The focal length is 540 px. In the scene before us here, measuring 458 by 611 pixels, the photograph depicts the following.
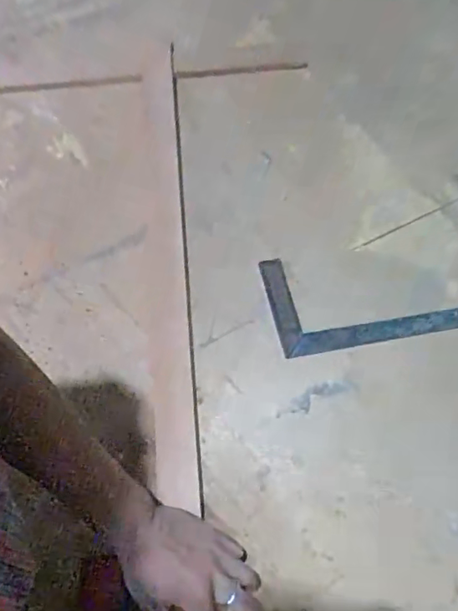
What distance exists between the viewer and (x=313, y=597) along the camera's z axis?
48.7 cm

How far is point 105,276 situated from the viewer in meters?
0.646

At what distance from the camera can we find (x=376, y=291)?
0.697 m

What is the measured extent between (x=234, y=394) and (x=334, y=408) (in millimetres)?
112

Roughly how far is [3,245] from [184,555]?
437 millimetres

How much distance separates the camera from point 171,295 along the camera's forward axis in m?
0.624

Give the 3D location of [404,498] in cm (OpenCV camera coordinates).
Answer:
(18.4, 20.2, 54.7)

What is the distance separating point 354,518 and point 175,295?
31.1cm

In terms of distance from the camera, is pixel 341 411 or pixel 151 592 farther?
pixel 341 411

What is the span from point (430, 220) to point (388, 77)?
12.60 inches

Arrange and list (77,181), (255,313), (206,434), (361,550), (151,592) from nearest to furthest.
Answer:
(151,592)
(361,550)
(206,434)
(255,313)
(77,181)

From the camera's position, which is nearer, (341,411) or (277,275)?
(341,411)

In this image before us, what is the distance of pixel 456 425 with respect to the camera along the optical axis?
1.916 feet

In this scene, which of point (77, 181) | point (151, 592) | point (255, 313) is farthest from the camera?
point (77, 181)

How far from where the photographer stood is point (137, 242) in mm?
657

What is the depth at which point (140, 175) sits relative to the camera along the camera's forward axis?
702 mm

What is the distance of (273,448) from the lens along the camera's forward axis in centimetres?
56.6

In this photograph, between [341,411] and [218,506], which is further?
[341,411]

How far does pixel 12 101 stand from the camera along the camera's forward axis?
0.797 m

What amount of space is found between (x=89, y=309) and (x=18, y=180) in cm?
21.8

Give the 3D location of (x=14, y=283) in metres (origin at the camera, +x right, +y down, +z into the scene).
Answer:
(-0.256, -0.025, 0.640)

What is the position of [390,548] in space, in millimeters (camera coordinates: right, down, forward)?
(163, 244, 519)

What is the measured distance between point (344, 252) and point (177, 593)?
44.5cm
